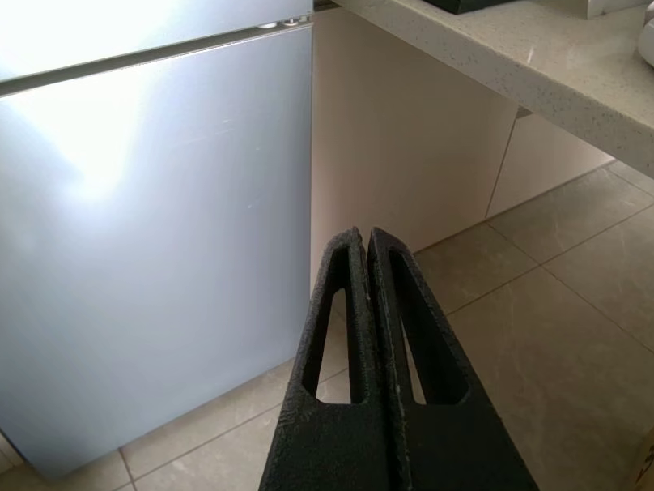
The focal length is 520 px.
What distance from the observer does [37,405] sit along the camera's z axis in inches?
34.49

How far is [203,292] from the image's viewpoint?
939mm

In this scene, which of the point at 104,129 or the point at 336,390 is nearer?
the point at 104,129

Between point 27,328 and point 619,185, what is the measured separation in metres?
1.81

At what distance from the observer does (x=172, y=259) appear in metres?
0.86

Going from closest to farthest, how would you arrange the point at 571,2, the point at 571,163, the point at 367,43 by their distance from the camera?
1. the point at 571,2
2. the point at 367,43
3. the point at 571,163

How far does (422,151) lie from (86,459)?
0.96 meters

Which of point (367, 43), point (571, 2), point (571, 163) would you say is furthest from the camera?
point (571, 163)

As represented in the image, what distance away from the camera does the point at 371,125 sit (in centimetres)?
105.2

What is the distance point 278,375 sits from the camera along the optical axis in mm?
1238

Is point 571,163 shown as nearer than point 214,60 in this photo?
No

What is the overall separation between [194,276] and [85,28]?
1.436ft

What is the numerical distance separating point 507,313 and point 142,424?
95.0 cm

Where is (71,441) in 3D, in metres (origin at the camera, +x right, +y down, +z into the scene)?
(-0.489, 0.374, 0.978)

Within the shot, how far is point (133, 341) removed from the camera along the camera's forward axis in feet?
2.99

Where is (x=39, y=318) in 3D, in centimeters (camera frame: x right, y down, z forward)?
(-43.3, 10.9, 77.4)

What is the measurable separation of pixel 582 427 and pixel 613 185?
0.97 m

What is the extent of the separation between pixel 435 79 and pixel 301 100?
1.256ft

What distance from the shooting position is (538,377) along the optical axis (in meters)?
1.27

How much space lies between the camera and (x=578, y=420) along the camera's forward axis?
1.19m

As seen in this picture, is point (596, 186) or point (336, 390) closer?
point (336, 390)

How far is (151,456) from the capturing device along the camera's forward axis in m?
1.09

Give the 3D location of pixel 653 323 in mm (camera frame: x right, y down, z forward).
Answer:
(870, 209, 1390)
